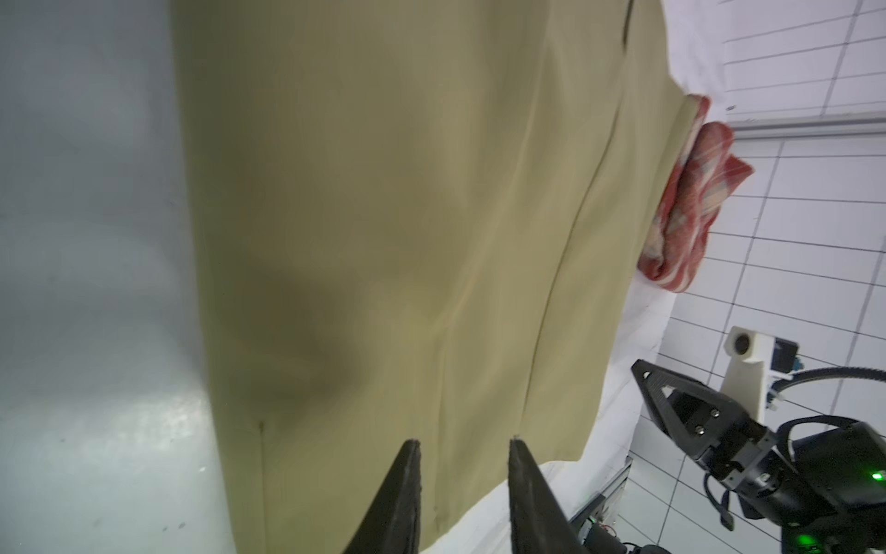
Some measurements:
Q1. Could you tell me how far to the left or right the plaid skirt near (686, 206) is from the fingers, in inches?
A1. Best guess: 11.4 in right.

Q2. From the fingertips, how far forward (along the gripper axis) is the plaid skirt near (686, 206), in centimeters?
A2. About 32.1 cm, forward only.

